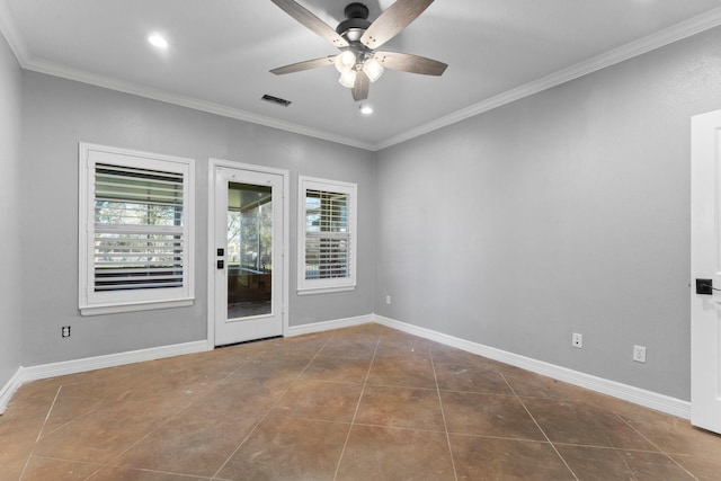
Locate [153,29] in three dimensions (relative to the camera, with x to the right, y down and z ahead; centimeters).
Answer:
(-159, -162, 252)

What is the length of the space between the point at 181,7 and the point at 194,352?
130 inches

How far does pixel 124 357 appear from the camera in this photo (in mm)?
3330

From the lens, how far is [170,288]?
361 centimetres

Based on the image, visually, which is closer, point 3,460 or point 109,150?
point 3,460

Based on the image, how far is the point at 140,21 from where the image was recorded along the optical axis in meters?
2.44

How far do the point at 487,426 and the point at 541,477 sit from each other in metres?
0.51

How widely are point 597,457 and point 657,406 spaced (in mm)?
1038

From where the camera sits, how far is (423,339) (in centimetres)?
430

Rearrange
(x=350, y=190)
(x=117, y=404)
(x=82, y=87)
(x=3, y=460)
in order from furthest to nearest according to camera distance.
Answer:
(x=350, y=190) → (x=82, y=87) → (x=117, y=404) → (x=3, y=460)

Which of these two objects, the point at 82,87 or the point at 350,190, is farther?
the point at 350,190

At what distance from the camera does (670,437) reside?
7.00 feet

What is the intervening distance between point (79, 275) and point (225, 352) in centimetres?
161

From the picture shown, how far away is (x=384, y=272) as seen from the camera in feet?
16.7

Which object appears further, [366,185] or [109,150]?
[366,185]

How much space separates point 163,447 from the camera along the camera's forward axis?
2.00 m

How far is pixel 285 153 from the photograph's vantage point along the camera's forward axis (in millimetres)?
4414

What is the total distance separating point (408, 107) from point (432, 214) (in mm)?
1378

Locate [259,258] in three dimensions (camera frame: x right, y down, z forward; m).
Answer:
(-1.31, 0.23, 4.24)

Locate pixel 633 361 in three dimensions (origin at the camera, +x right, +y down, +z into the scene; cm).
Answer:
(220, 97, 263)

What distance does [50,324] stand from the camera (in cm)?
302

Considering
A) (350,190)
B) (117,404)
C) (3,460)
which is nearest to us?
(3,460)

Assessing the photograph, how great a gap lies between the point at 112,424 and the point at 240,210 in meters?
2.47
